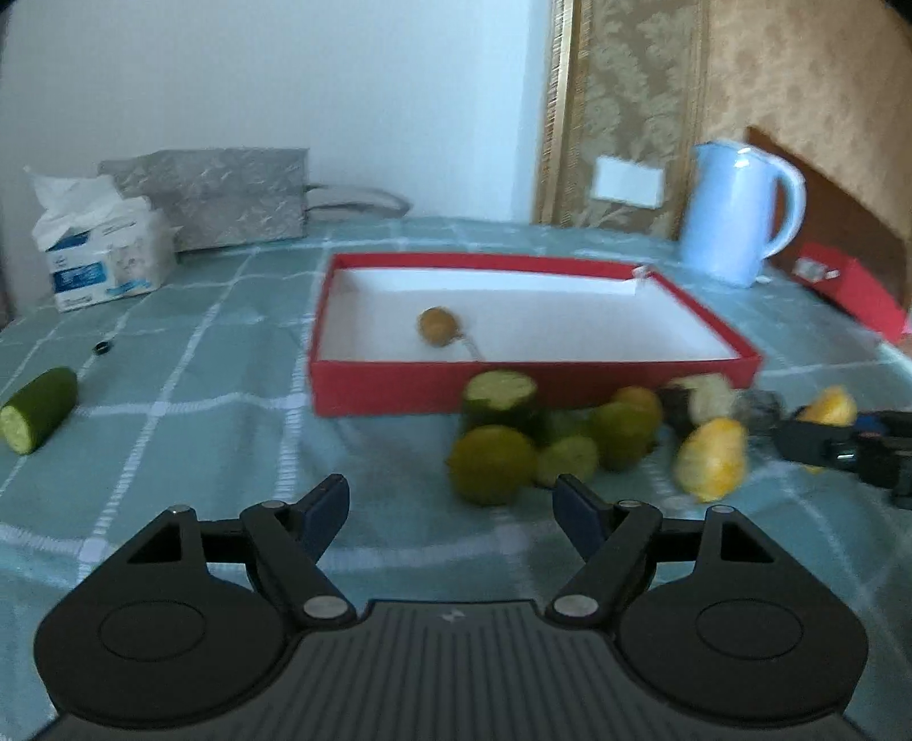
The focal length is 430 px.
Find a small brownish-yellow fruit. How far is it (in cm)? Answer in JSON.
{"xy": [438, 325], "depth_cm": 27.0}
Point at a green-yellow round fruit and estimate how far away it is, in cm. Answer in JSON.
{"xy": [492, 461], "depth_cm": 16.4}
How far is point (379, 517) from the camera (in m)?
0.17
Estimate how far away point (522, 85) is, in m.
0.70
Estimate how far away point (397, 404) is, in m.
0.22
